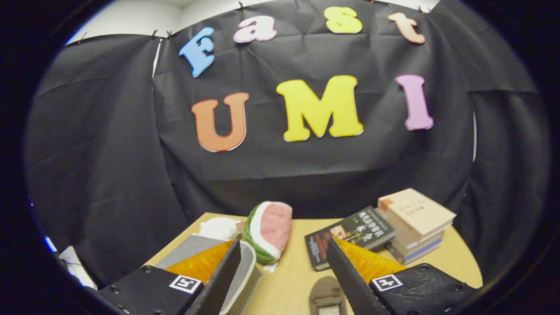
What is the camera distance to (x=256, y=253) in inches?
17.61

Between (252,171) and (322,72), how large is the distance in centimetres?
61.6

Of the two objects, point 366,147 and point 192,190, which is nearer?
point 366,147

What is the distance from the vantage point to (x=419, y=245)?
30.8 centimetres

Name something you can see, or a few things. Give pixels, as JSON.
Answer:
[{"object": "table", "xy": [289, 296]}, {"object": "box", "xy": [196, 249]}, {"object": "shoe", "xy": [327, 306]}]

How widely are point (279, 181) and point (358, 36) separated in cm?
92.8

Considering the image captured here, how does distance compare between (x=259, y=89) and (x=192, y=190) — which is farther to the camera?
(x=192, y=190)

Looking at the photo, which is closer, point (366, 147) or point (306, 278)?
point (306, 278)

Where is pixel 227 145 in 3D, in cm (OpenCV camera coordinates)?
(-25.9, -6.9, 85.3)

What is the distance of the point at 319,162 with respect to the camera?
76.7 centimetres

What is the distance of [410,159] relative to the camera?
0.67 metres

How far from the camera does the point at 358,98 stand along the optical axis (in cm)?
67.8

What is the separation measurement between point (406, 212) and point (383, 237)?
0.13 m

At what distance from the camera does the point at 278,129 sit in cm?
78.8

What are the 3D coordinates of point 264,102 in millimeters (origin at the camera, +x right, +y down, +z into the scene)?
(-73, -291, 783)

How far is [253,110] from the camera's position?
0.80 meters

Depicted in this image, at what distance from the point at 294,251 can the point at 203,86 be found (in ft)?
3.27

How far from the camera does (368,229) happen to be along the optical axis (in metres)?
0.44
